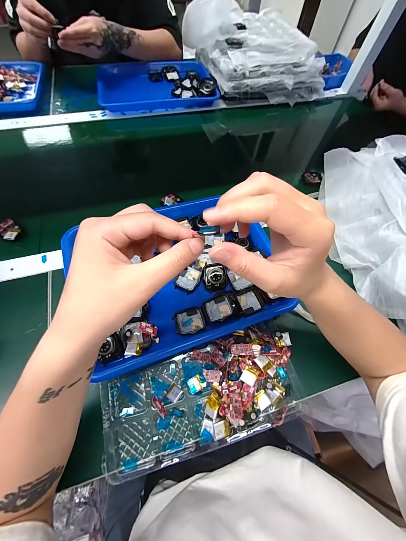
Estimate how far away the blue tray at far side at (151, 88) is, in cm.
65.4
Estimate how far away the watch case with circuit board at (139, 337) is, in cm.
30.6
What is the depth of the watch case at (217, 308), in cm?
33.0
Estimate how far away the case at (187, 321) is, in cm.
32.6
